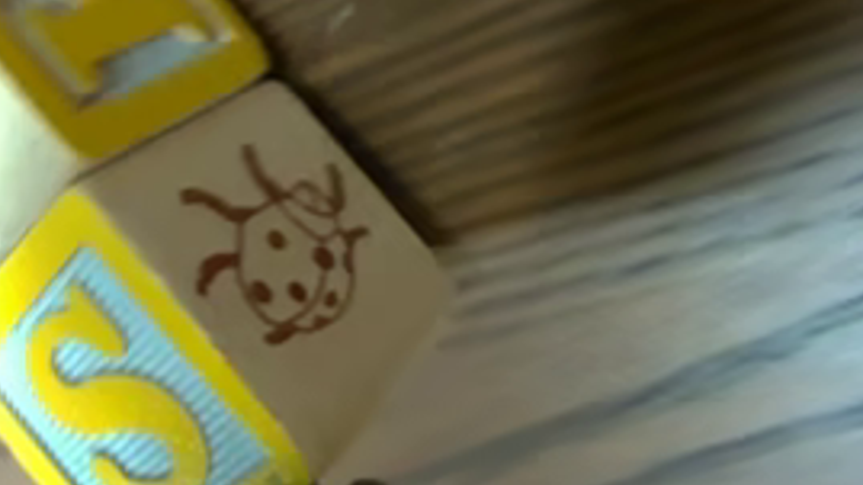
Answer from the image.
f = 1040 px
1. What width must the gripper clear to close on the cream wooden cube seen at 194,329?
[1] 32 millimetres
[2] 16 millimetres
[1] 32 millimetres
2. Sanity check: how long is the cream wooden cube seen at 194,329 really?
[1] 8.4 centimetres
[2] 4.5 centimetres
[2] 4.5 centimetres
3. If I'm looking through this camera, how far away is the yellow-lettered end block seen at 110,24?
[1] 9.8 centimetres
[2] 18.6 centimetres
[1] 9.8 centimetres
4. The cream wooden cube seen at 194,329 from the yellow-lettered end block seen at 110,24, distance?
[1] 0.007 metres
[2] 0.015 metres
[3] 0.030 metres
[3] 0.030 metres
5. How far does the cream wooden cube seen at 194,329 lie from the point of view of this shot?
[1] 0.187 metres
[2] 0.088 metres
[2] 0.088 metres
